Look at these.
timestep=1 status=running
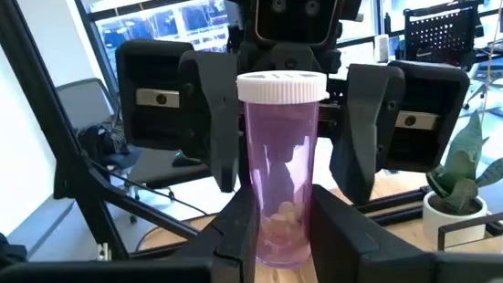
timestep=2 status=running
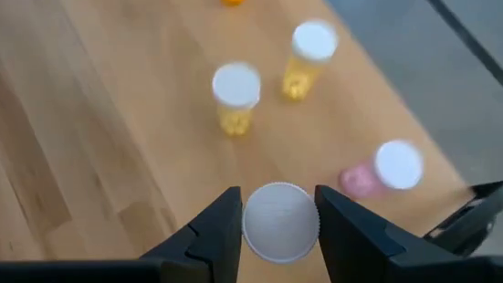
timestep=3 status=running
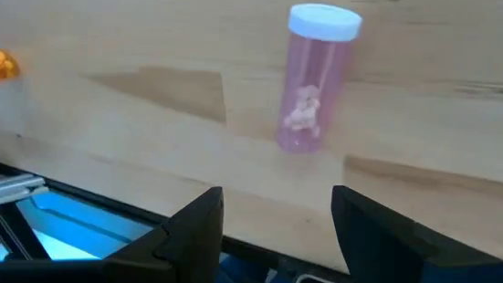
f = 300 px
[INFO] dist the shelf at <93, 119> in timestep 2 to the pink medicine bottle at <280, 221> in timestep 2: 33.9 centimeters
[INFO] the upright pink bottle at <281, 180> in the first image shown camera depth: 9.2 centimeters
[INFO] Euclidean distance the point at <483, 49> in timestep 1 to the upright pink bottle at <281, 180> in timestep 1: 267.3 centimeters
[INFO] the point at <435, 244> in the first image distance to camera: 54.5 centimeters
